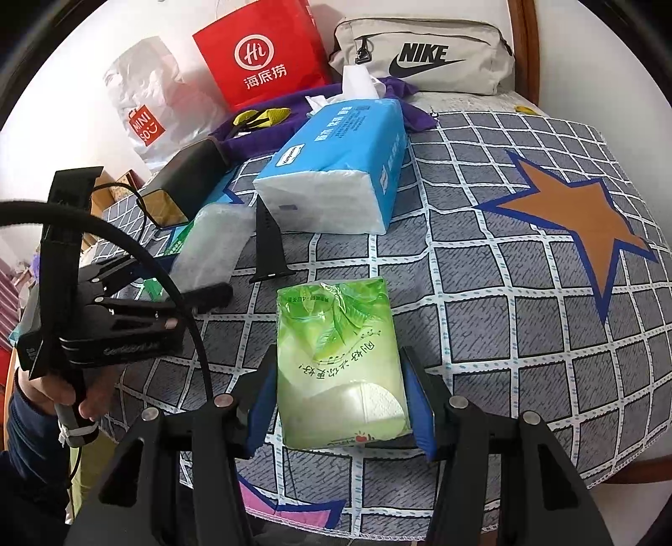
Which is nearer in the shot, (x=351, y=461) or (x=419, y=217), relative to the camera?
(x=351, y=461)

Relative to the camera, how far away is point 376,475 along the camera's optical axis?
9.8 cm

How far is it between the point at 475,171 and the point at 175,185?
1.059 feet

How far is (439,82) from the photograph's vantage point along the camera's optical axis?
33.6cm

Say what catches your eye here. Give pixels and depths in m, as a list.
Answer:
- blue tissue box (336, 167): 0.146 m

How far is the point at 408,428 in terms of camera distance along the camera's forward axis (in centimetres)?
8.6

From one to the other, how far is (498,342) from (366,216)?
0.113m

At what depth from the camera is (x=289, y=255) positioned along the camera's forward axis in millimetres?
189

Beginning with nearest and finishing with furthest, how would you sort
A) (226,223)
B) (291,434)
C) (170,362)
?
1. (291,434)
2. (170,362)
3. (226,223)

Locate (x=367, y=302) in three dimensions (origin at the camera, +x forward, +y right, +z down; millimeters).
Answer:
(113, 11, 7)

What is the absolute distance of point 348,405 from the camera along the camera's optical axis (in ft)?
0.294

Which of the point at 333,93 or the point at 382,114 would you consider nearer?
the point at 382,114

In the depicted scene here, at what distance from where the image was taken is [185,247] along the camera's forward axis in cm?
21.4

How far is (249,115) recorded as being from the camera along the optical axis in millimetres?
403

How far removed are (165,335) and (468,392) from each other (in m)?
0.160

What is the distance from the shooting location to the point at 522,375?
10.4 cm

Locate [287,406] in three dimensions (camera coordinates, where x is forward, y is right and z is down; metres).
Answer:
(0.092, -0.021, 0.047)

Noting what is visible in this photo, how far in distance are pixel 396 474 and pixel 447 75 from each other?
0.542 metres
